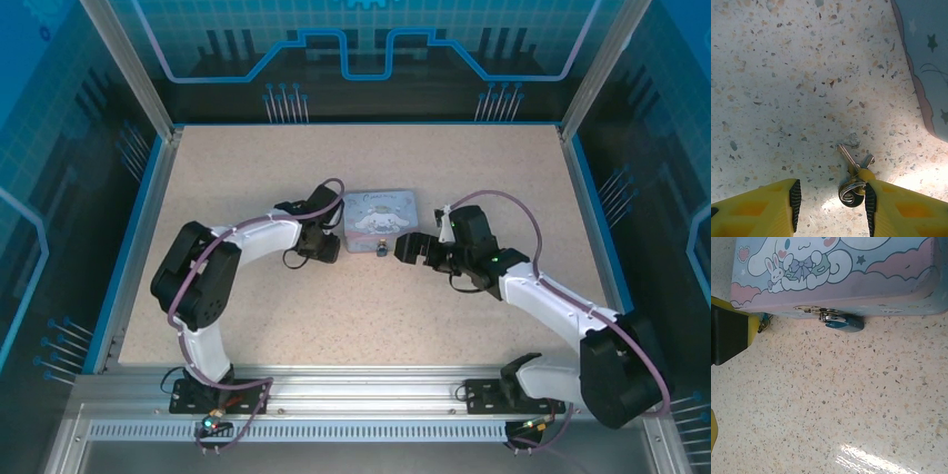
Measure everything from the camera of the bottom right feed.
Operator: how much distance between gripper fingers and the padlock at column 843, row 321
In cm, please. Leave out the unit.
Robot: 10.6
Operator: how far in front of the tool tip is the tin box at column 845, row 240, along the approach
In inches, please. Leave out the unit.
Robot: 3.2
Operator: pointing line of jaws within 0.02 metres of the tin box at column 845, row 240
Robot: No.
